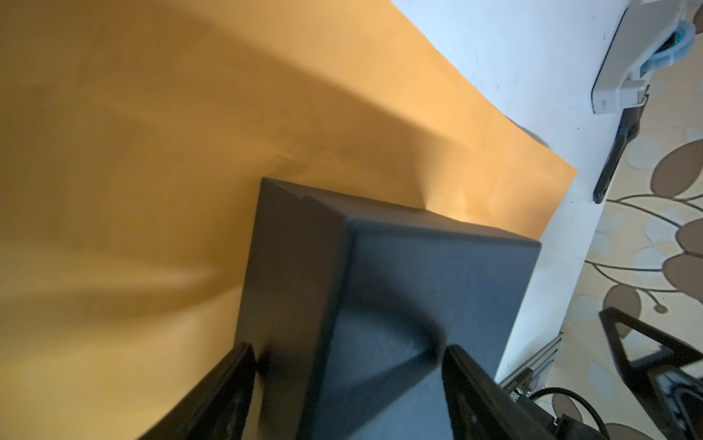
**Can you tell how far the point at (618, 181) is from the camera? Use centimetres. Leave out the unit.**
55.0

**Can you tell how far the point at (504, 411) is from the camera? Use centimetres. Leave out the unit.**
6.3

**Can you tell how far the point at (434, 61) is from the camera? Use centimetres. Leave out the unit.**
14.8

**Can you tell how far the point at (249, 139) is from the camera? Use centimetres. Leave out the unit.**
10.6

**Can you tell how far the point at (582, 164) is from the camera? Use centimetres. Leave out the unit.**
36.9

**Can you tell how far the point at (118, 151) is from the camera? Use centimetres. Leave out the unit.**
8.4

